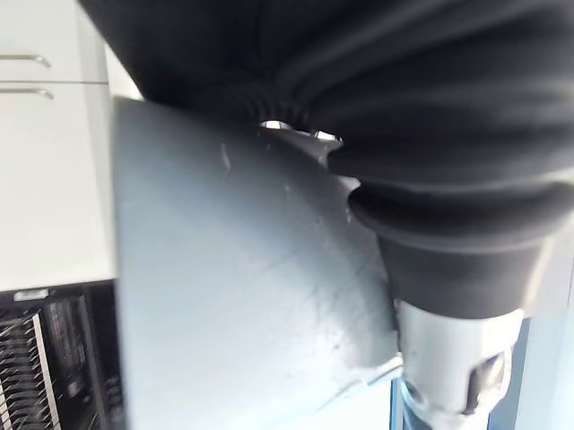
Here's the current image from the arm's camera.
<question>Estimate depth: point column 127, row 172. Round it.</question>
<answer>6 centimetres</answer>
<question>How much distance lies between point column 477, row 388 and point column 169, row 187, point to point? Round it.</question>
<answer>9 centimetres</answer>
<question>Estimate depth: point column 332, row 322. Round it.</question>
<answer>7 centimetres</answer>
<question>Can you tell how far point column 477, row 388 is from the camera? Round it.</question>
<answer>7 centimetres</answer>
